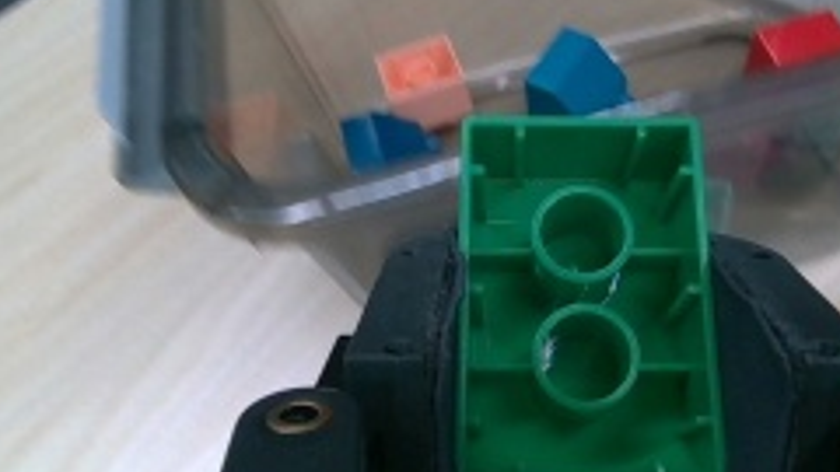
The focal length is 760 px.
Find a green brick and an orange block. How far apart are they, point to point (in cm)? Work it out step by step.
Green brick: pixel (547, 431), depth ≈ 9.3 cm
Orange block: pixel (425, 85), depth ≈ 30.4 cm
Gap in the image plane ≈ 9.9 cm
Depth gap = 30.4 - 9.3 = 21.1 cm
Distance = √(gap in the image plane² + depth gap²) = √(9.9² + 21.1²) = 23.3 cm
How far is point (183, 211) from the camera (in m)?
0.323
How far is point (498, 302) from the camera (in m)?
0.099
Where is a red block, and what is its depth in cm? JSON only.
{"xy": [796, 40], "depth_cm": 28.6}
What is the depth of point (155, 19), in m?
0.200
